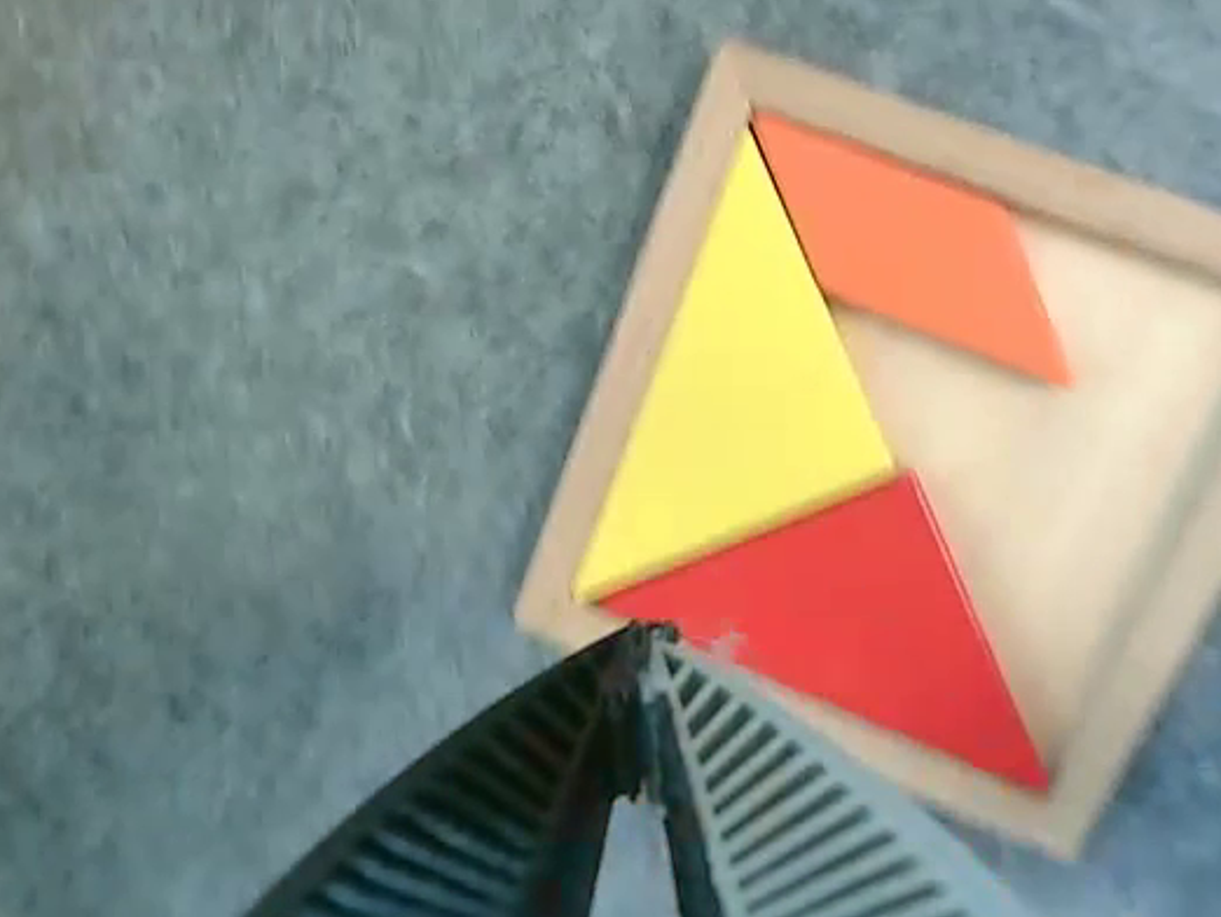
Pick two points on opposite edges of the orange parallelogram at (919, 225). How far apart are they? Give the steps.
Physical size: about 2.6 cm
Edges: (884, 316), (939, 176)
Size in the image = sqrt((939 - 884)^2 + (316 - 176)^2) = 150 px
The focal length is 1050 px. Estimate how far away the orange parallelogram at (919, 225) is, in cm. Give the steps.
Distance from the camera = focal length * physical size / size in the image = 1050 * 2.6 / 150 = 18.2 cm
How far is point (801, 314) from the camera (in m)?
0.199
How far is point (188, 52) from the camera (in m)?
0.222
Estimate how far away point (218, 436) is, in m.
0.234
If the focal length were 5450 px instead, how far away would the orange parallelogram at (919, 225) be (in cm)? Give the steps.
Distance from the camera = focal length * physical size / size in the image = 5450 * 2.6 / 150 = 94.5 cm
